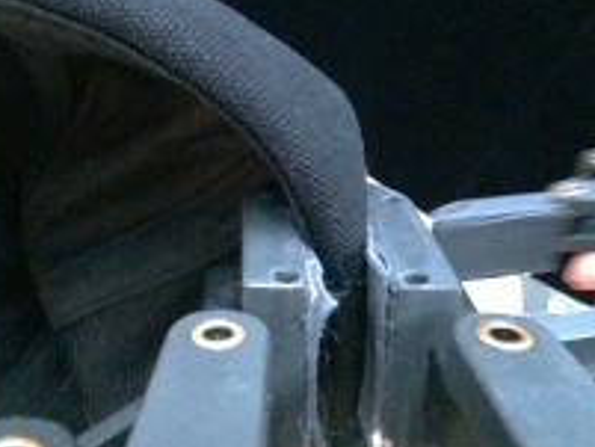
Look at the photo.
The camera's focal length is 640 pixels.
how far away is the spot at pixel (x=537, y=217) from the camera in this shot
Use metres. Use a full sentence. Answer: The camera sees the spot at pixel (x=537, y=217) at a depth of 0.192 metres.
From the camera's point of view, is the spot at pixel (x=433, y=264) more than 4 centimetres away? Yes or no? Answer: yes
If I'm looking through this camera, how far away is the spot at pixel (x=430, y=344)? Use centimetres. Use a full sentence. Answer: In this image, the depth of the spot at pixel (x=430, y=344) is roughly 8.3 centimetres.
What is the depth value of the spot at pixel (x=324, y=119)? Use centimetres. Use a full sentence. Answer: Seen from the camera, the spot at pixel (x=324, y=119) lies at a depth of 9.6 centimetres.
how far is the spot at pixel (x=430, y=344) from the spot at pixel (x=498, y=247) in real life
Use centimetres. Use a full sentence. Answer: The Euclidean distance from the spot at pixel (x=498, y=247) to the spot at pixel (x=430, y=344) measures 11.8 centimetres.
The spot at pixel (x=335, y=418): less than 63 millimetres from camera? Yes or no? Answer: no
